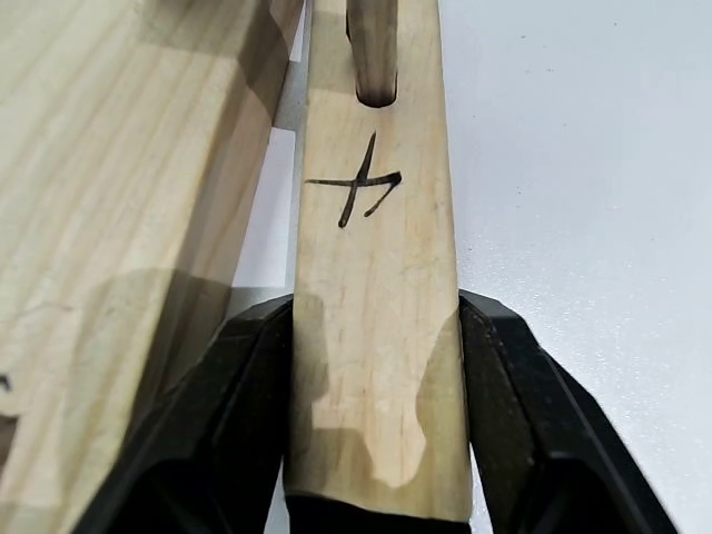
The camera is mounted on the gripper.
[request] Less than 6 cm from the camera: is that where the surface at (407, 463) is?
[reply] No
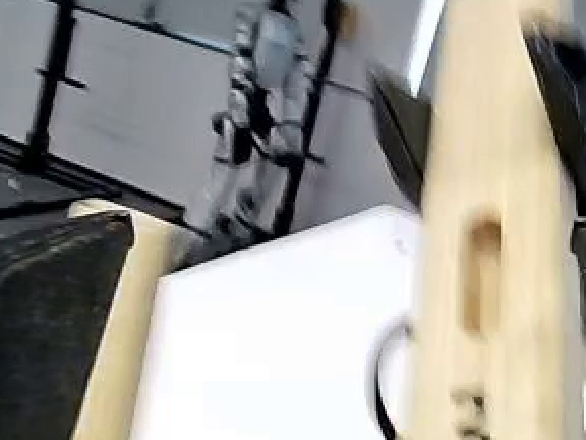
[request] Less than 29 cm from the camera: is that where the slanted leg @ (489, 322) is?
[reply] Yes
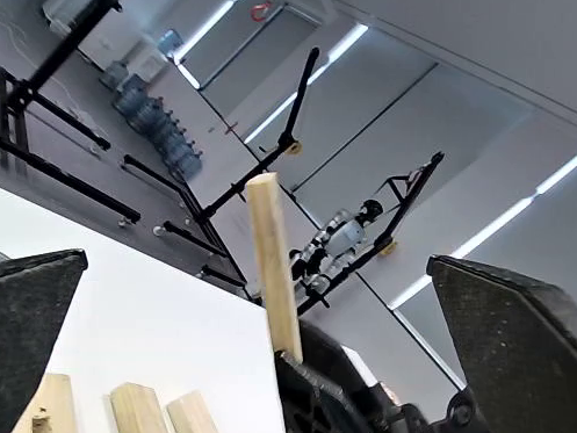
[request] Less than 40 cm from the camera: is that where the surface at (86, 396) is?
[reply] Yes
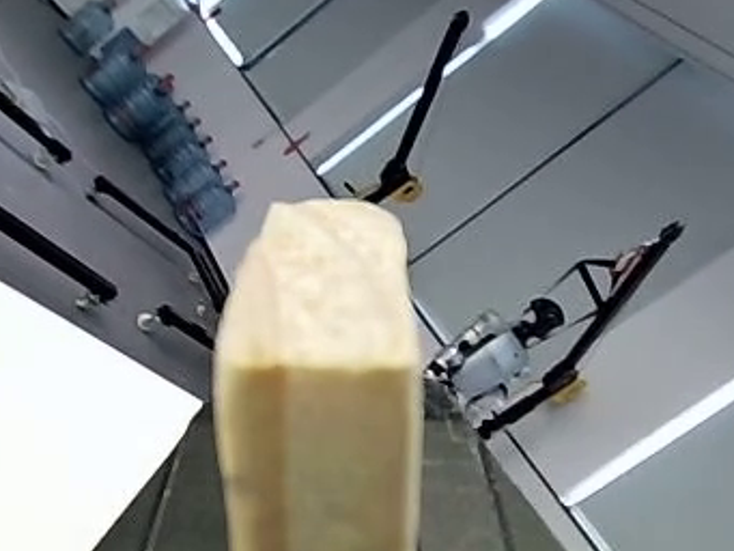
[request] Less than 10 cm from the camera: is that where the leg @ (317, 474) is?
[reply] Yes
